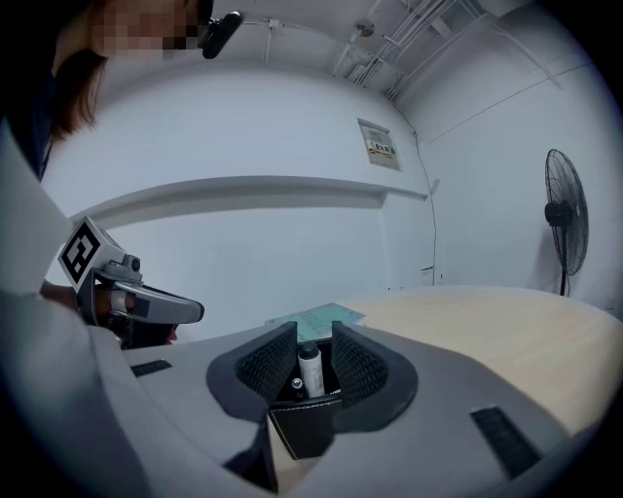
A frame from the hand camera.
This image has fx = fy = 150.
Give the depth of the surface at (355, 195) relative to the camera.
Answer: About 116.9 cm
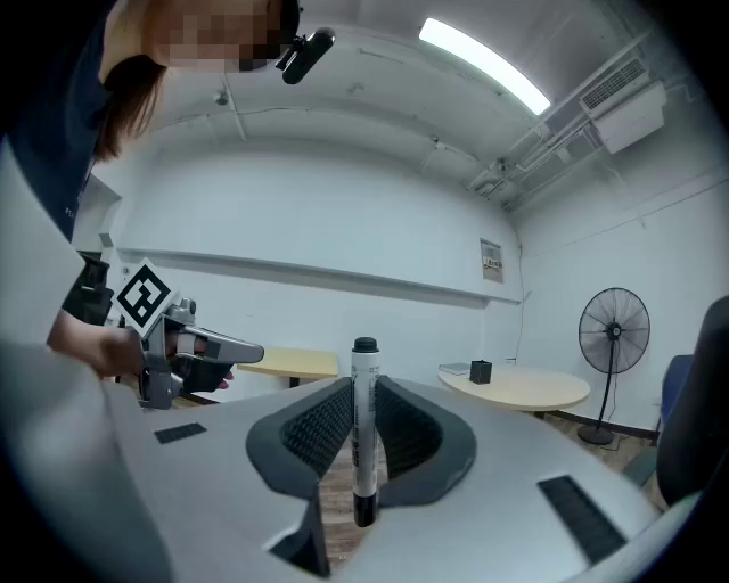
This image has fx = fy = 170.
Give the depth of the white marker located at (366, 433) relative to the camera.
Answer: About 9.5 cm
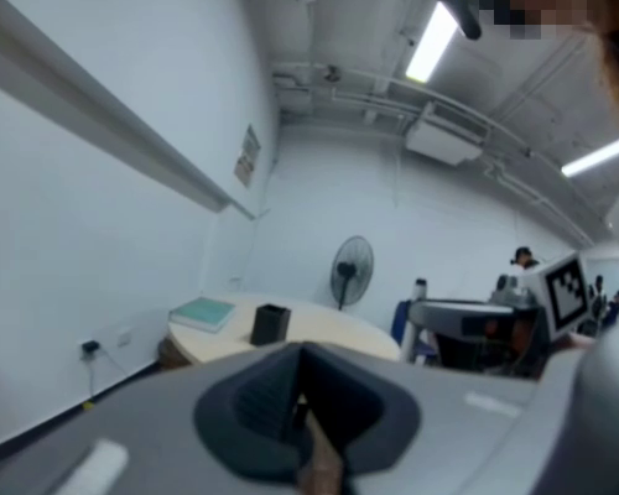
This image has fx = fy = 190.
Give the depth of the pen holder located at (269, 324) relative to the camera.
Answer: About 50.3 cm
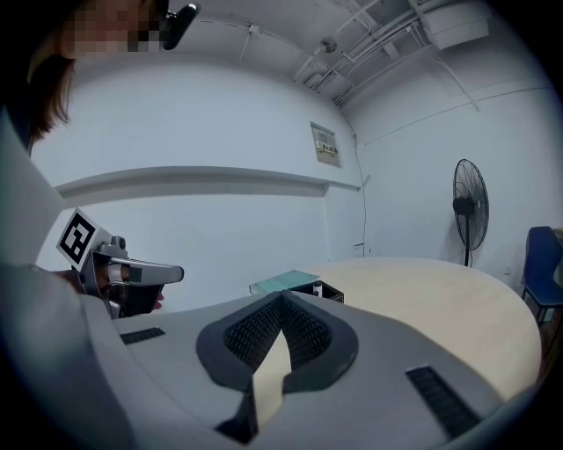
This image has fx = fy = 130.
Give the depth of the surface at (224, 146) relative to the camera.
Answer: About 84.4 cm
